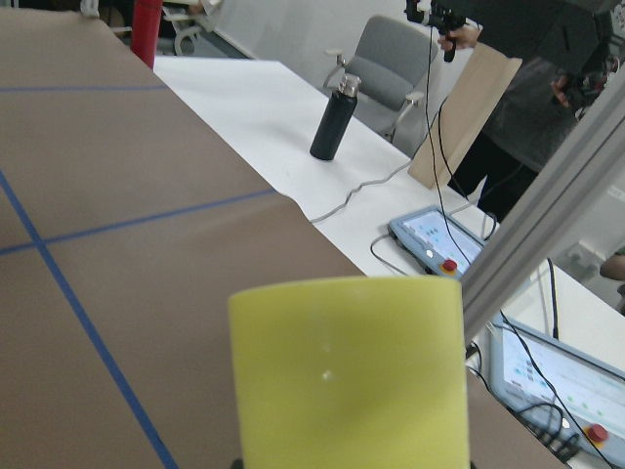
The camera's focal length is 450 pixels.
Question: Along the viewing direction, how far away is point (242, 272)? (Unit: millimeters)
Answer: approx. 648 millimeters

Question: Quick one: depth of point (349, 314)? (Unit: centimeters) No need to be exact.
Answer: approx. 11 centimeters

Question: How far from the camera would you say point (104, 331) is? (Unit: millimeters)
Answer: approx. 505 millimeters

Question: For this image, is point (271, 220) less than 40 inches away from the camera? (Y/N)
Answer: Y

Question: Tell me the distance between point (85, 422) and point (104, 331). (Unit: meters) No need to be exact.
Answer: approx. 0.11 meters

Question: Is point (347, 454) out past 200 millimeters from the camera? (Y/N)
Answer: N

